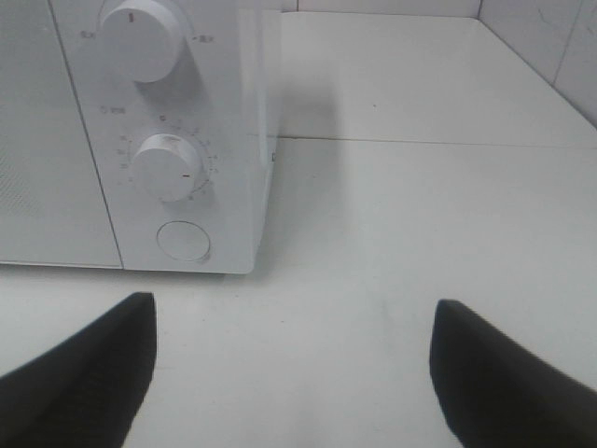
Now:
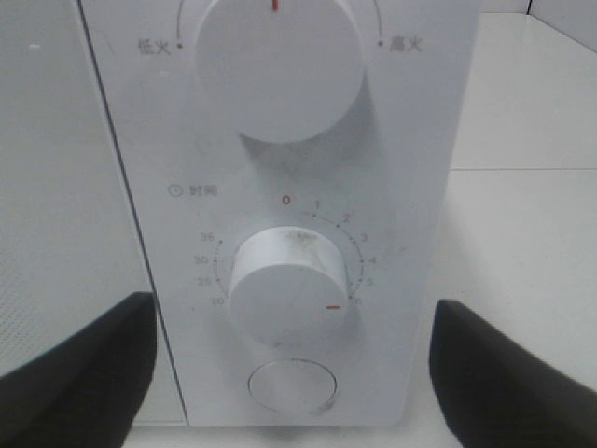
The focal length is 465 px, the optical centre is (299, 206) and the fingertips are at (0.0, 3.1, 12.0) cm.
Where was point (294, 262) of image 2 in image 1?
[161, 148]
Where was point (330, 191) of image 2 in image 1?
[185, 114]
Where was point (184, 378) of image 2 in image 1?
[118, 233]
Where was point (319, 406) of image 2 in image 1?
[201, 257]
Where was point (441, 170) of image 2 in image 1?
[238, 104]
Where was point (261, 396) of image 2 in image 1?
[166, 247]
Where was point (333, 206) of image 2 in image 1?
[188, 123]
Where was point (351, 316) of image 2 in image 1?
[209, 193]
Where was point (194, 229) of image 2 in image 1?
[115, 133]
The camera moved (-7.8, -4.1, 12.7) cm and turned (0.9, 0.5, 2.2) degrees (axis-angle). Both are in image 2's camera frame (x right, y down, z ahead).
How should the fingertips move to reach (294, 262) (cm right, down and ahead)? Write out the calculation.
Same point in image 1: (161, 148)
Lens distortion: small
Without the rotation = (161, 148) rotated by (-0.9, -0.5, -2.2) degrees = (155, 161)
Disparity in x = 155 - 294 = -139 px
Pixels from centre = 155 - 299 = -144 px
Depth = (focal length · move right - pixels from centre · move ahead) / disparity = (465 · (-7.8) - (-144) · 12.7) / (-139) = (-3627 - (-1828.8)) / (-139) = -1798.2 / (-139) = 12.9 cm
Right of the camera = (x - centre x) · depth / focal length = (294 - 299) · 12.9 / 465 = -0.1 cm
Down from the camera = (y - centre y) · depth / focal length = (262 - 206) · 12.9 / 465 = 1.6 cm
Offset = (right, down, depth) - fingertips = (-0.1, 1.6, 12.9) - (0.0, 3.1, 12.0) = (-0.1, -1.5, 0.9) cm
Between the fingers? maybe
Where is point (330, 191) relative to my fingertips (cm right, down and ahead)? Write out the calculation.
Same point in image 1: (185, 114)
Lens distortion: small
Without the rotation = (185, 114) rotated by (-0.9, -0.5, -2.2) degrees = (178, 126)
Disparity in x = 178 - 330 = -152 px
Pixels from centre = 178 - 299 = -121 px
Depth = (focal length · move right - pixels from centre · move ahead) / disparity = (465 · (-7.8) - (-121) · 12.7) / (-152) = (-3627 - (-1536.7)) / (-152) = -2090.3 / (-152) = 13.8 cm
Right of the camera = (x - centre x) · depth / focal length = (330 - 299) · 13.8 / 465 = 0.9 cm
Down from the camera = (y - centre y) · depth / focal length = (191 - 206) · 13.8 / 465 = -0.4 cm
Offset = (right, down, depth) - fingertips = (0.9, -0.4, 13.8) - (0.0, 3.1, 12.0) = (0.9, -3.5, 1.8) cm
Between the fingers? no
